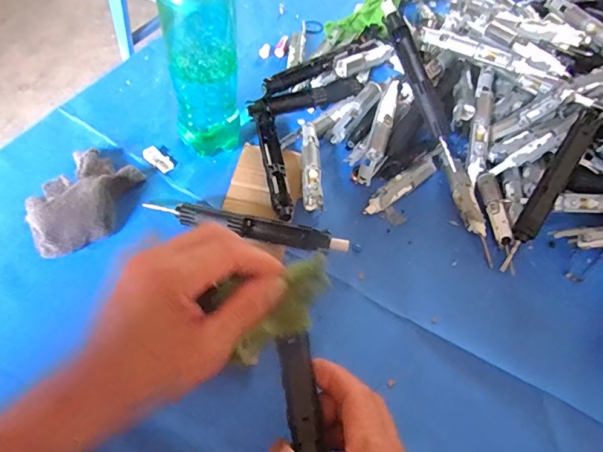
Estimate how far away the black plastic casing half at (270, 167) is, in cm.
45.5
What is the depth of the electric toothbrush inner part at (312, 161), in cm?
45.1
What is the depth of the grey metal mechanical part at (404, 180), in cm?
44.5
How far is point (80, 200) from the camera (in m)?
0.378
